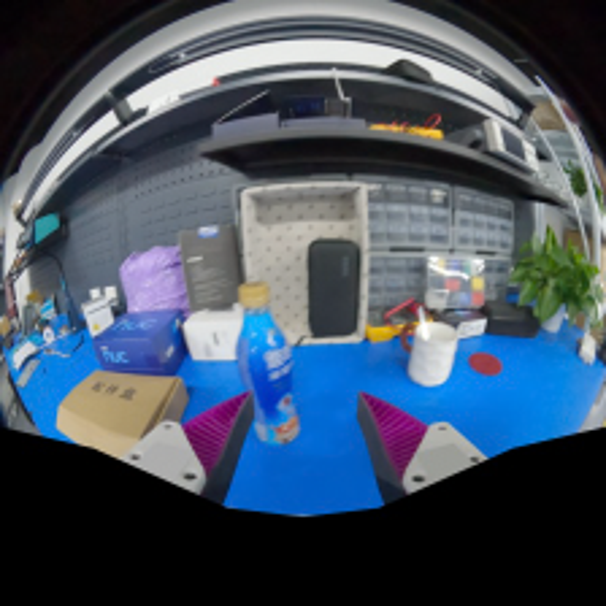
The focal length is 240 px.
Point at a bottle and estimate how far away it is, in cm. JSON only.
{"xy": [266, 371], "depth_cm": 22.6}
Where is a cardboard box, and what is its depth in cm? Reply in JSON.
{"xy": [120, 407], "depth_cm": 23.3}
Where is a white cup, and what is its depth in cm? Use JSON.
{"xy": [434, 353], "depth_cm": 33.1}
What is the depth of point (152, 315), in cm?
48.7
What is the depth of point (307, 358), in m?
0.480
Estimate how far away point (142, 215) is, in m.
0.631
